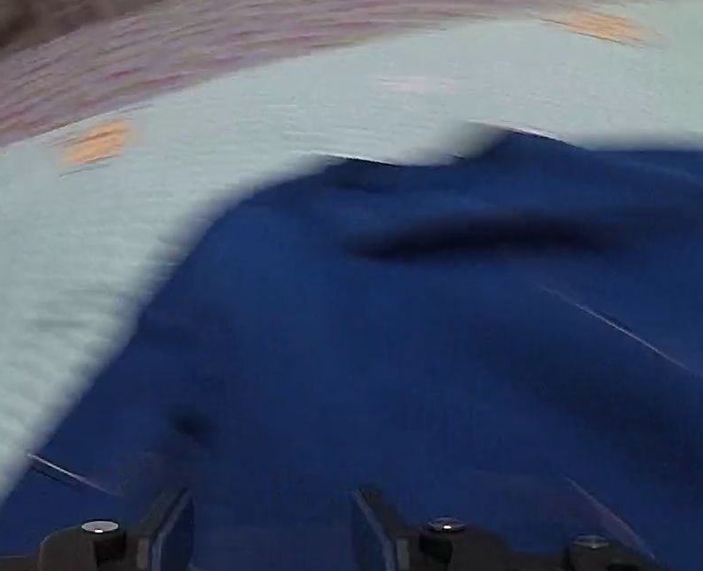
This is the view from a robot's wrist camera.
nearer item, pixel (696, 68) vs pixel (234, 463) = pixel (234, 463)
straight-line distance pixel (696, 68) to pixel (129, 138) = 589 mm
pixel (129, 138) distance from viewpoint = 665 mm
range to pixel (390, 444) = 277 mm
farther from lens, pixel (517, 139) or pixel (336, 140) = pixel (336, 140)
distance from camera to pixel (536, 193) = 404 mm
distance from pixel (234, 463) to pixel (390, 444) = 67 mm
